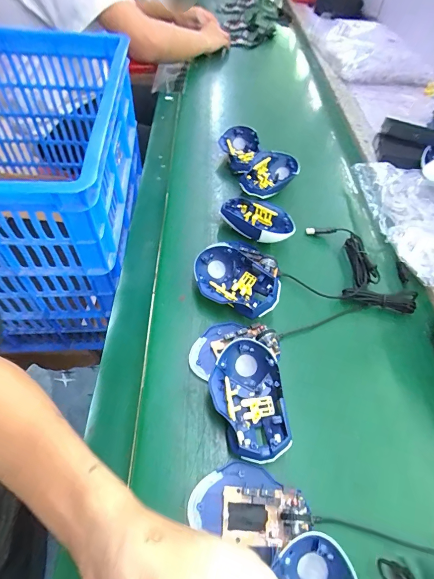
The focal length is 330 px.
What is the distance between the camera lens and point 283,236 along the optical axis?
47.8 centimetres

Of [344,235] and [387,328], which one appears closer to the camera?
[387,328]

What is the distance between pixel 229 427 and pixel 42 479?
0.583 ft

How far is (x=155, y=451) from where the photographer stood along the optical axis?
33.8 centimetres

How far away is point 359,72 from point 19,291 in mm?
977

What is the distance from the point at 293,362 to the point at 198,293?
16.7cm

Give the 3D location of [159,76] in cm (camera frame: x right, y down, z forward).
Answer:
(-14.2, -52.9, 81.0)

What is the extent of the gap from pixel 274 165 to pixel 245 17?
2.656 ft

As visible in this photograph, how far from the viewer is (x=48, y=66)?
0.631m

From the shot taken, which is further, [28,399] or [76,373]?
[76,373]

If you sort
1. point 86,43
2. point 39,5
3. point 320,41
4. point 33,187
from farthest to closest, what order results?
point 320,41 > point 39,5 > point 86,43 > point 33,187

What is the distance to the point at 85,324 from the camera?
1.997 ft

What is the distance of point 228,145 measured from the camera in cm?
61.4

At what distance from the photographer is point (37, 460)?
0.757 feet

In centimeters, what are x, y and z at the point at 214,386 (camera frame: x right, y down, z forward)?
(-0.3, 10.4, 34.8)

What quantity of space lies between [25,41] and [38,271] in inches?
18.24

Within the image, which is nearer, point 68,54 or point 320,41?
point 68,54

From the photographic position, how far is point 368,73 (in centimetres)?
86.8

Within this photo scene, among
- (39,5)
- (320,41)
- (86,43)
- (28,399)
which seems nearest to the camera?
(28,399)

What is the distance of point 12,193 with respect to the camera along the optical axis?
363 mm

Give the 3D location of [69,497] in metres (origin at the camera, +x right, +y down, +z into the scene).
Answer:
(-0.091, 0.128, 0.201)

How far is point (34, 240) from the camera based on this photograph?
423 millimetres

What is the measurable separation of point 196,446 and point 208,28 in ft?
3.415
